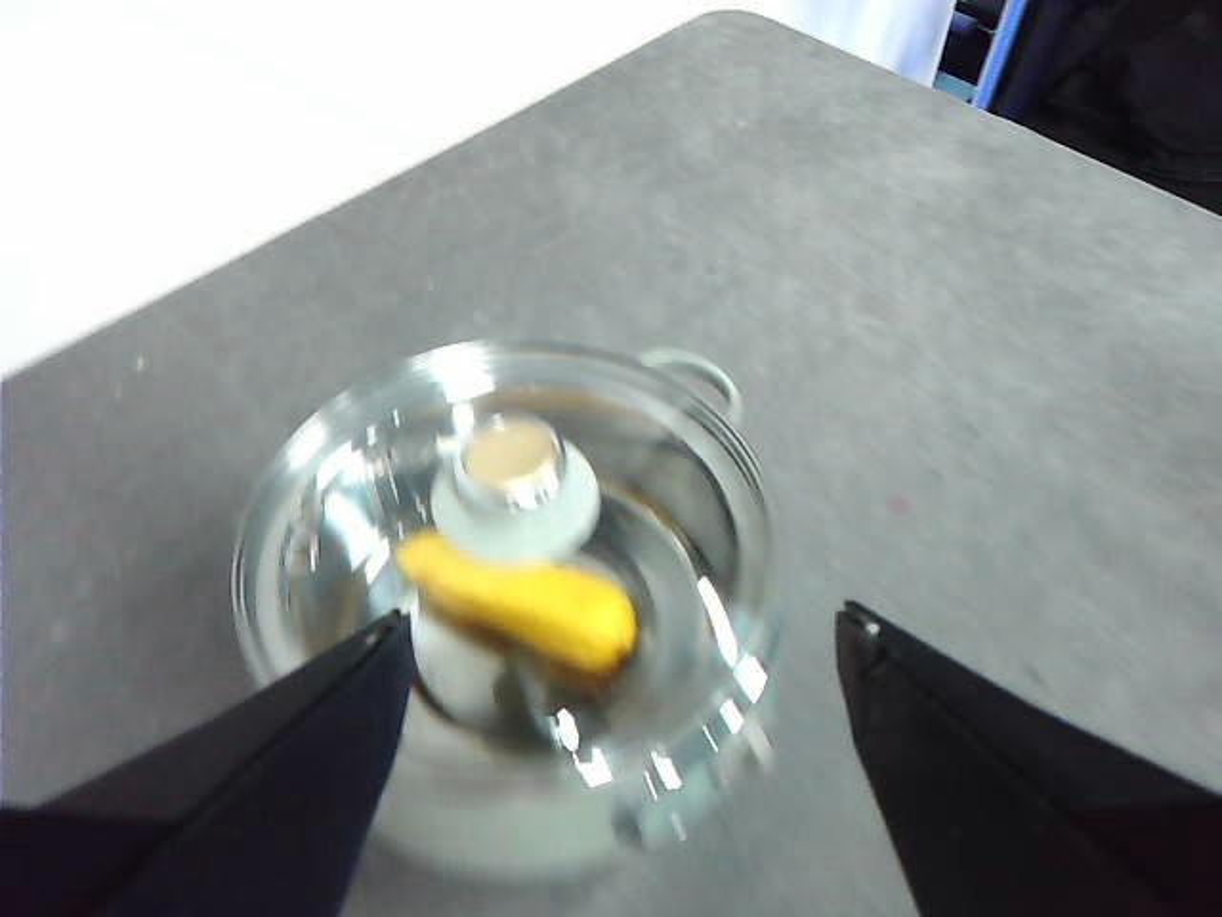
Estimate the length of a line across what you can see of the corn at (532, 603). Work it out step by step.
True size ≈ 12.8 cm
Edges: (400, 550), (633, 643)
Size in the image = √((633 - 400)² + (643 - 550)²) = 251 px
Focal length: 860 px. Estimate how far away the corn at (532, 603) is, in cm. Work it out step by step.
Distance = focal length × true size / size in the image = 860 × 12.8 / 251 = 43.9 cm
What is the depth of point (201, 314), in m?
0.67
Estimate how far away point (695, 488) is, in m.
0.45
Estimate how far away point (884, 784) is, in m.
0.12
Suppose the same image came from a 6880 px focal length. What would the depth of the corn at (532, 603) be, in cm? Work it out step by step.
Distance = focal length × true size / size in the image = 6880 × 12.8 / 251 = 350.9 cm
